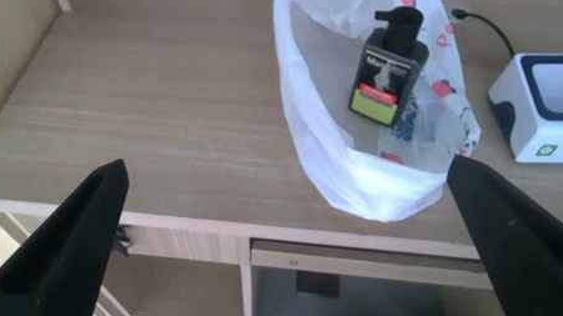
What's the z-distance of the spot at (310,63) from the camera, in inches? 21.3 in
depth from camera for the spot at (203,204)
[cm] 40.5 cm
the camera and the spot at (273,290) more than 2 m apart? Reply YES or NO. NO
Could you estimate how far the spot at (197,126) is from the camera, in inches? 18.4 in
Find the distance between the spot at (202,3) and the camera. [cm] 61.8 cm
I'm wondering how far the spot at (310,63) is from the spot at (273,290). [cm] 69.5 cm
